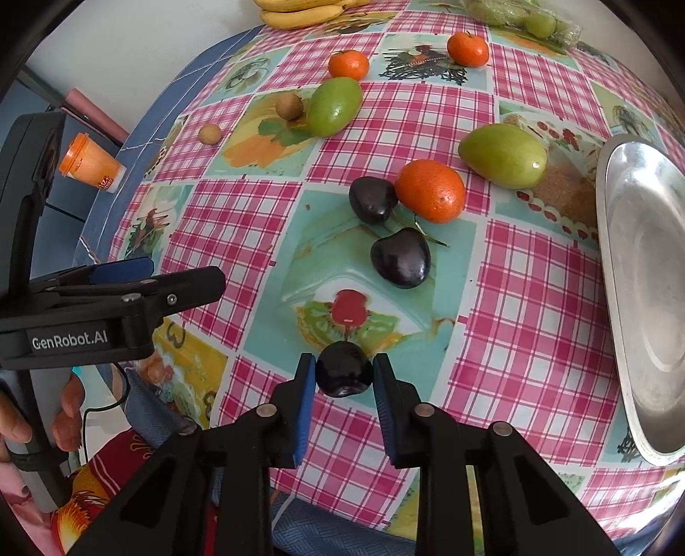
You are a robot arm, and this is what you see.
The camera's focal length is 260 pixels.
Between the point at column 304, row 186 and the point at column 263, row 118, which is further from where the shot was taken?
The point at column 263, row 118
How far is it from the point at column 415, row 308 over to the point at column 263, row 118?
Around 22.8 cm
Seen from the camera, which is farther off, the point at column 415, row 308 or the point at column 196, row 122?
The point at column 196, row 122
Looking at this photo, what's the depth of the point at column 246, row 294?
Around 16.6 cm
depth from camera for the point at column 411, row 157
Around 15.3 cm
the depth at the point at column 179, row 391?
Around 16.7 cm
